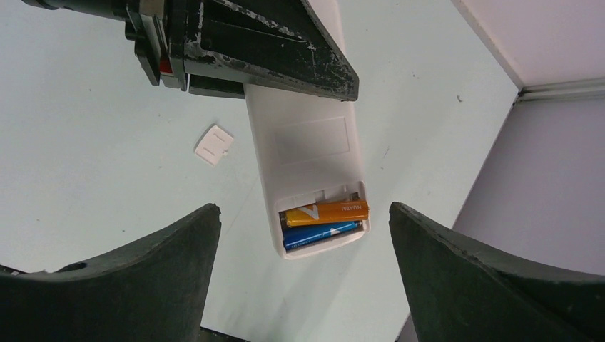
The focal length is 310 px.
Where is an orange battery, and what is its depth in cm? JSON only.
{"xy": [341, 211], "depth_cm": 15.8}
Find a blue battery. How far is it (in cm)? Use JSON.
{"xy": [301, 235], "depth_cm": 15.6}
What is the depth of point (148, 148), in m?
0.392
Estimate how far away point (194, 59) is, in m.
0.110
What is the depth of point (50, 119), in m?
0.346
